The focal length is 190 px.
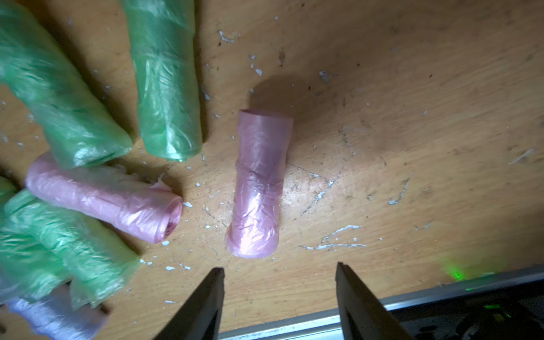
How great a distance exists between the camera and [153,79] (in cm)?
11.3

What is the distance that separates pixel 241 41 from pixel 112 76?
103 mm

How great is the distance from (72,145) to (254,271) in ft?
0.562

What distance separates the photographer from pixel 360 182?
15.7 cm

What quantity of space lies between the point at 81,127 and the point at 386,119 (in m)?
0.211

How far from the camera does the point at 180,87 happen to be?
12.0cm

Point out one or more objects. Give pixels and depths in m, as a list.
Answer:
- pink roll (258, 186): 0.129 m

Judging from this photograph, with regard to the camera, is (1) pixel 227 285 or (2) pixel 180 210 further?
(1) pixel 227 285

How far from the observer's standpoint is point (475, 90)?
0.434 feet

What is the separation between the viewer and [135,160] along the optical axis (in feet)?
0.543

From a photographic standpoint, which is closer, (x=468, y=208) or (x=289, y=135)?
(x=289, y=135)

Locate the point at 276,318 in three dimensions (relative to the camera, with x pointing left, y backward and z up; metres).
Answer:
(-0.001, -0.209, -0.153)

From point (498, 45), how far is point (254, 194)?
0.184 m

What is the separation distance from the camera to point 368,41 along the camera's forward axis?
0.128 m

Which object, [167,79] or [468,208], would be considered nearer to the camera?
[167,79]

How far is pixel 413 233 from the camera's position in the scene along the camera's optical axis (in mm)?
167

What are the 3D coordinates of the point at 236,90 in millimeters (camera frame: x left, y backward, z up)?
(30, -143, 55)

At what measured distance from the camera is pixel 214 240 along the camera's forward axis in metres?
0.184
